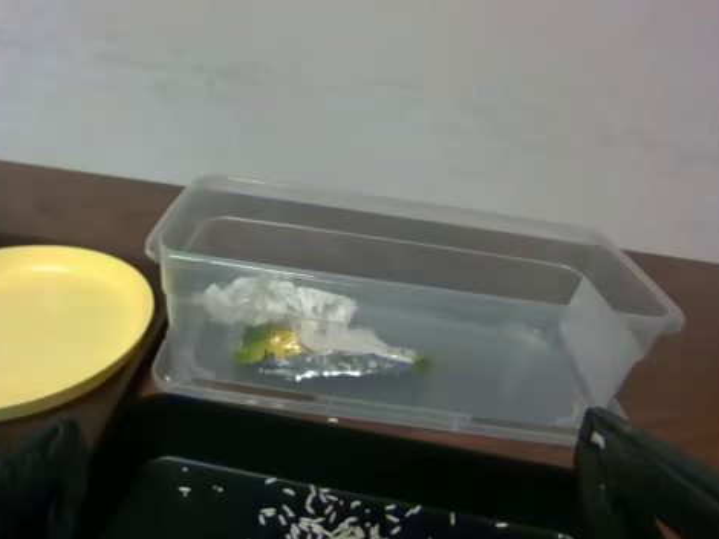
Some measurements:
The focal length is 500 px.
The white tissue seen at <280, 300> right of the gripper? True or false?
False
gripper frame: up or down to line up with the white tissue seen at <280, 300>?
The gripper should go down.
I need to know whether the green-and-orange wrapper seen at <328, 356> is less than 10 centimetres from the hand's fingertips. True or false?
False
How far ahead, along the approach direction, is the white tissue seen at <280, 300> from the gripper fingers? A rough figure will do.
Still 0.20 metres.
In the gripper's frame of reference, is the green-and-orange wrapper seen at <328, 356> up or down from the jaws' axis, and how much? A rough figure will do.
Move 0.12 metres down.
